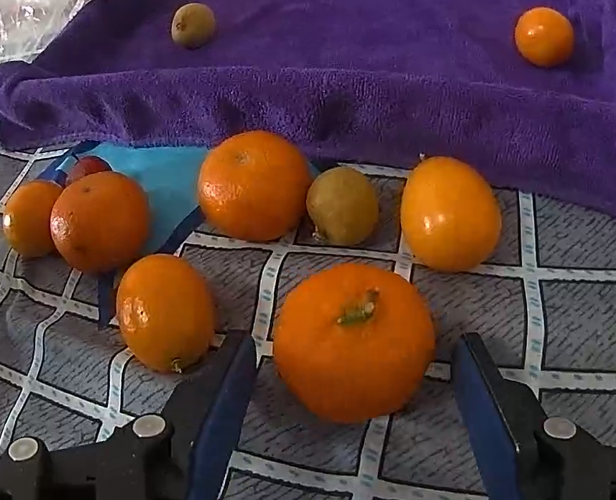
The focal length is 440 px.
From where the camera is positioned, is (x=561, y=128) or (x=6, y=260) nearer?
(x=561, y=128)

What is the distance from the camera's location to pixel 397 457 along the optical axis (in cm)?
10.7

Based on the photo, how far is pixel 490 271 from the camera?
0.437 feet

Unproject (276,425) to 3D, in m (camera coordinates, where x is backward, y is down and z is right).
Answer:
(-0.118, 0.049, -0.010)

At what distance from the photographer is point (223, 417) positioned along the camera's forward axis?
0.09m

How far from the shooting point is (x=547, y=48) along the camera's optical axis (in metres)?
0.17

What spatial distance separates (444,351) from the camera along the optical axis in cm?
12.3

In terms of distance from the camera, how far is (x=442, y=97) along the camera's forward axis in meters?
0.14

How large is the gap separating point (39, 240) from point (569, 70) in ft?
0.84

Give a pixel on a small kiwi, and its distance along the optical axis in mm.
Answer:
(194, 24), 226 mm

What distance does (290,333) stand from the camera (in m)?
0.11

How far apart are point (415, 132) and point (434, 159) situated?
0.02 metres

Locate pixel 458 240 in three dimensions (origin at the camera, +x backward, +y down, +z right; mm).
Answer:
(-123, -3, 43)

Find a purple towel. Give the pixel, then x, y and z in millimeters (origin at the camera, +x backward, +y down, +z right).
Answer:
(379, 42), at (-213, -109, 36)

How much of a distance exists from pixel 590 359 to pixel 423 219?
0.07 m

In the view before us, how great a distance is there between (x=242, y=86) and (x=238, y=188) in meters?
0.05

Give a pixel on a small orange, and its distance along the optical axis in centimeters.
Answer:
(543, 36), 17.1 centimeters

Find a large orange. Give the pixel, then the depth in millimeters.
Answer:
(354,340), 98 millimeters

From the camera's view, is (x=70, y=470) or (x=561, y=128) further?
(x=561, y=128)

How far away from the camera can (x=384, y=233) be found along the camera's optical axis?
150 mm
